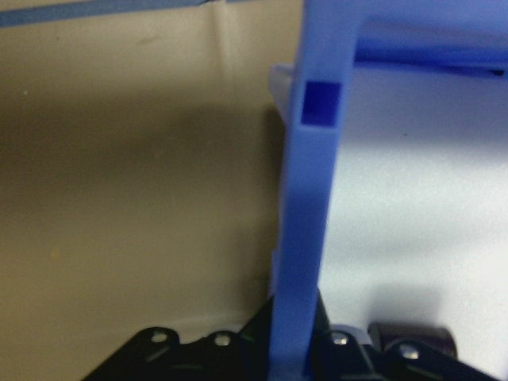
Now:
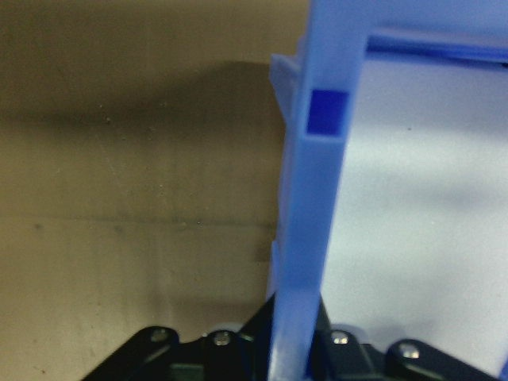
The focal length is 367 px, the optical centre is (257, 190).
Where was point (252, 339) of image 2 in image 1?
on the gripper
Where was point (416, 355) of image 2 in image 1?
on the gripper
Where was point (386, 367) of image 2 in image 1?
on the gripper
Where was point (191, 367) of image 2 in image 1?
on the gripper
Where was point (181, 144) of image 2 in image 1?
out of view
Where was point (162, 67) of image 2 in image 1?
out of view
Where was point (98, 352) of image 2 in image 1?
out of view
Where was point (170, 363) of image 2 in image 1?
on the gripper
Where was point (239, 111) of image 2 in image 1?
out of view
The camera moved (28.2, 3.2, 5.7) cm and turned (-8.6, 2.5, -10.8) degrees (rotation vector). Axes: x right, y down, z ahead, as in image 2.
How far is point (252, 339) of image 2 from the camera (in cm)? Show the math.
Match in image 1: it moves with the camera, so can't triangulate
Estimated depth: about 11.3 cm
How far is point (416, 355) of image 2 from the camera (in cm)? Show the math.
Match in image 1: it moves with the camera, so can't triangulate
Estimated depth: about 10.2 cm
